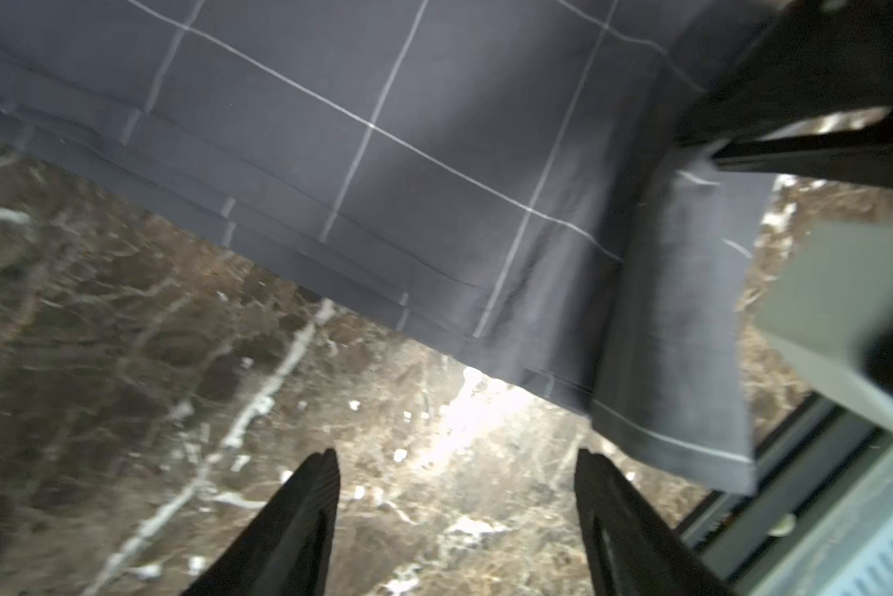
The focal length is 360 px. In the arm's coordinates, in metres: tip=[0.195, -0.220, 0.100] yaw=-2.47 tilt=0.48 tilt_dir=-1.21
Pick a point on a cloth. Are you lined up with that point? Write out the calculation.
Cloth: pixel (400, 122)
Where the gripper would land: (437, 374)
Gap right in the image ≈ -0.017 m
Gap up in the image ≈ 0.108 m
Image right, in the arm's axes = (cos(yaw), sin(yaw)) = (cos(-2.47), sin(-2.47)) = (-0.783, -0.622)
Image up, in the arm's axes = (-sin(yaw), cos(yaw)) = (0.622, -0.783)
Move = gap right × image right + gap up × image up = -0.017 × (-0.783, -0.622) + 0.108 × (0.622, -0.783) = (0.080, -0.074) m
New position = tip + move = (0.195, -0.220) + (0.080, -0.074) = (0.275, -0.294) m
Distance to move = √(0.080² + (-0.074)²) = 0.109 m
Lined up (within 0.02 m)? 0.109 ≥ 0.02, so no
